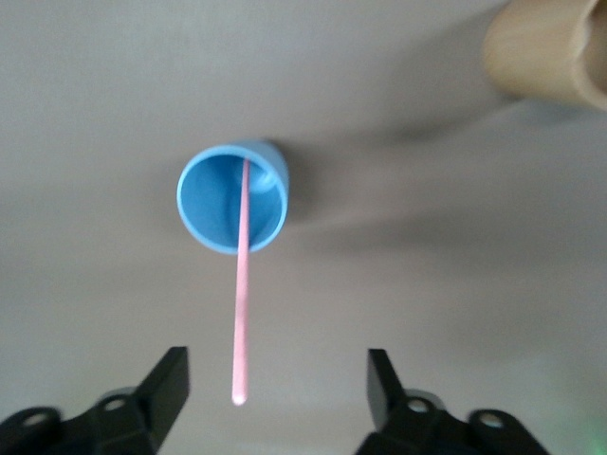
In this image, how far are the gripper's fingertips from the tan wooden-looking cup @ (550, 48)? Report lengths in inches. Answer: ~9.0 inches
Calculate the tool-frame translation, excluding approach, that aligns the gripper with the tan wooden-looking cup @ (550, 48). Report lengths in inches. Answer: Right: 6.0 inches, up: 6.2 inches
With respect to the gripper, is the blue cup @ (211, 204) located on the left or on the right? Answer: Left
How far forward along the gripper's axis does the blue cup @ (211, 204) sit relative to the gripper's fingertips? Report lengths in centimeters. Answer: ~14.4 centimeters
